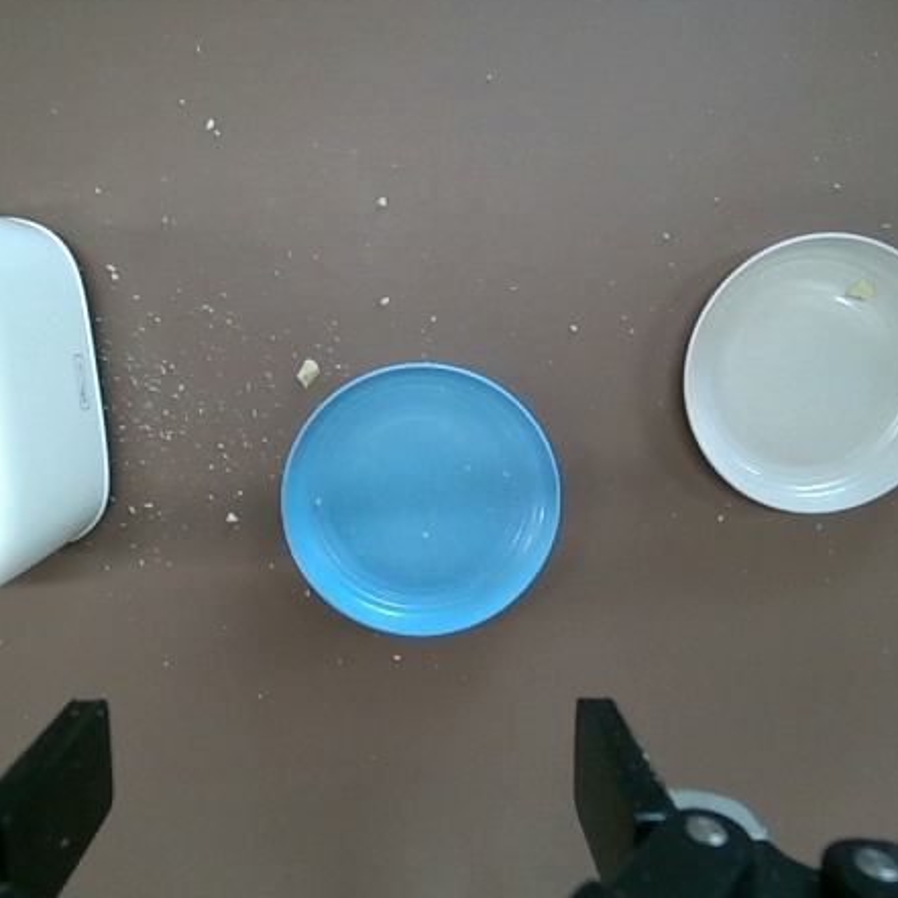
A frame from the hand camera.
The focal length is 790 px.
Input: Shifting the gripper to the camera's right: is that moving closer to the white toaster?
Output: no
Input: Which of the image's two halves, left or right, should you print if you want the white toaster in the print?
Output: left
